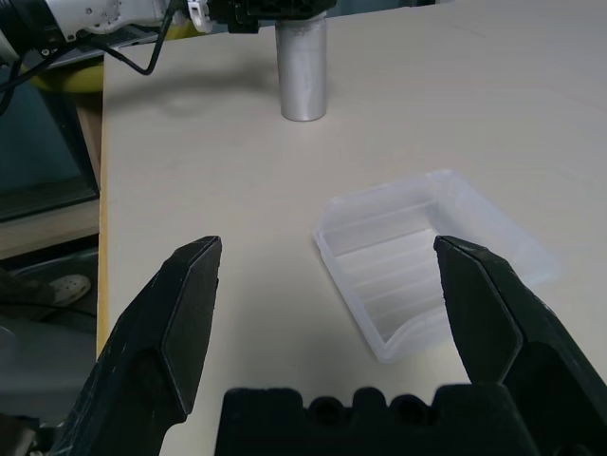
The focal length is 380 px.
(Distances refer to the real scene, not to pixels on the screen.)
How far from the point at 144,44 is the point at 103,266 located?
51.6cm

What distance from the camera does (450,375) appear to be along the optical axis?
0.630 ft

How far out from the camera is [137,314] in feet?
0.260

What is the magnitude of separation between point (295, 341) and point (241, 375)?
35mm

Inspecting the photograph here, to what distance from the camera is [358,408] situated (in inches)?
2.36

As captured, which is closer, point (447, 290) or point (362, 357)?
point (447, 290)

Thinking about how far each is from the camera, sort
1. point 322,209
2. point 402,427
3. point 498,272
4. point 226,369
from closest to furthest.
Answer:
1. point 402,427
2. point 498,272
3. point 226,369
4. point 322,209

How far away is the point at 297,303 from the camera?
0.763 feet

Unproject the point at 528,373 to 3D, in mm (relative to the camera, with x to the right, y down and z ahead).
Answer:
(49, 31, 78)

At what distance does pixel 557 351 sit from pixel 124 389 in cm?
8.2

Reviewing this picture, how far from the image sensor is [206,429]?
0.582 feet

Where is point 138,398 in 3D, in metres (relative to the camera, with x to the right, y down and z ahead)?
(-0.030, 0.032, 0.070)

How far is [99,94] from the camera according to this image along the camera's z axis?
0.670 m

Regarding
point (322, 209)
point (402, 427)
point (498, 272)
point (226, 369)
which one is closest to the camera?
point (402, 427)

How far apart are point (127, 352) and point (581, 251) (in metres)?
0.291

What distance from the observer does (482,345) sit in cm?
9.2

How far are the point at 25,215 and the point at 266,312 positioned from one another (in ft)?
4.787

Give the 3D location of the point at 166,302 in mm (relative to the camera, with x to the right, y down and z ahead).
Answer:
(-29, 16, 82)

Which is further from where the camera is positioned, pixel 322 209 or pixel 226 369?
pixel 322 209

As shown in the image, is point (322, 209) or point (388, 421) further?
point (322, 209)

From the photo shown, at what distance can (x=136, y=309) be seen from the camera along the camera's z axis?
8.1 cm

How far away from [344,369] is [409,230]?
118 millimetres

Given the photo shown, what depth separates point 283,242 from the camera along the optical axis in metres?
0.270
